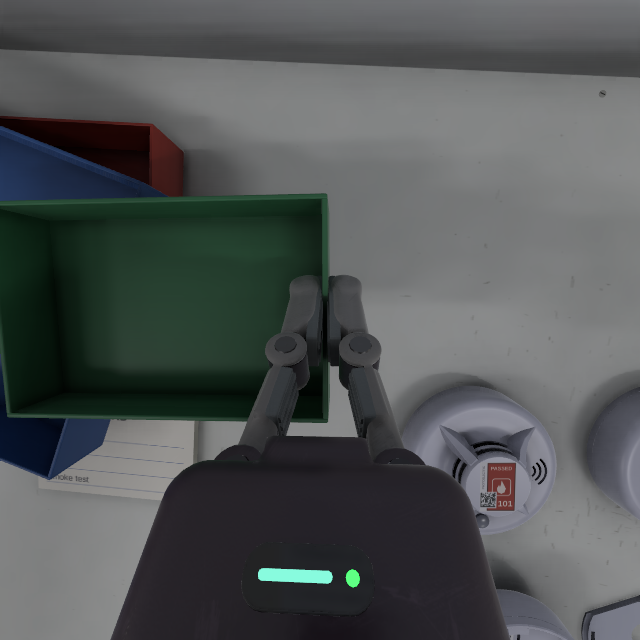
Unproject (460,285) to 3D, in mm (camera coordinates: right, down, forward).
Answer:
(104, -25, 230)

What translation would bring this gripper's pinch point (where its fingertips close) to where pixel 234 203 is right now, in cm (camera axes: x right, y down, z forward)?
(-3.4, -3.9, -0.4)

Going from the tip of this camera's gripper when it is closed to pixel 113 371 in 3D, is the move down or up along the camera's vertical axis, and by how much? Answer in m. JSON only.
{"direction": "down", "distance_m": 0.029}

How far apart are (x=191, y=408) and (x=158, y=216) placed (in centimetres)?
8.4

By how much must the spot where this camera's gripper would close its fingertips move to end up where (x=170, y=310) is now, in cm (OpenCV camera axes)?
(-7.1, 0.0, 2.4)

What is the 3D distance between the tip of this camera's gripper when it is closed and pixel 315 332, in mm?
22

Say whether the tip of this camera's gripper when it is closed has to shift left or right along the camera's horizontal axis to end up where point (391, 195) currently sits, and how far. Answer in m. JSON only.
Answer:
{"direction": "right", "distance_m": 0.050}

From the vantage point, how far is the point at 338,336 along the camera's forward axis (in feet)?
0.324

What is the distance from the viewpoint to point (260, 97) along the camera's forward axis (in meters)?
0.224

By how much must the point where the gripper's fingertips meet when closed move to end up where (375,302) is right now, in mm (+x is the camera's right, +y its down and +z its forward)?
(39, -8, 114)

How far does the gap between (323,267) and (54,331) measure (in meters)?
0.131

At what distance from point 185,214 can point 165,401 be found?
82 mm

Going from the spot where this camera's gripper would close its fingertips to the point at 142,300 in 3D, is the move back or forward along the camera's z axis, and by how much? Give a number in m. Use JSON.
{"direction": "forward", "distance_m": 0.024}

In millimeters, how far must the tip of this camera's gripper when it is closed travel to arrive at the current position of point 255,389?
55

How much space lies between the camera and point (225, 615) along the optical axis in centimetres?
4.3

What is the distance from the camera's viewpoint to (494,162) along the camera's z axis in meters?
0.221

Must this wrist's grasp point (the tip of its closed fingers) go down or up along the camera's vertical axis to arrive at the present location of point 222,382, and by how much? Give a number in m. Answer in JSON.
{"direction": "down", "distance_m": 0.034}

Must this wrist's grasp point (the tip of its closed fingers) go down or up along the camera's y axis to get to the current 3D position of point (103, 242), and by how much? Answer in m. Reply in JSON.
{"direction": "up", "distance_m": 0.031}

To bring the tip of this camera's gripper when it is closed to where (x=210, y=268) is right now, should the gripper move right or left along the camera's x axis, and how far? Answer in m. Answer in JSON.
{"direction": "left", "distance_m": 0.052}

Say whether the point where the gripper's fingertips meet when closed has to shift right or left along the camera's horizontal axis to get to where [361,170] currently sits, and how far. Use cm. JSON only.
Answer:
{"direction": "right", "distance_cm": 2.8}
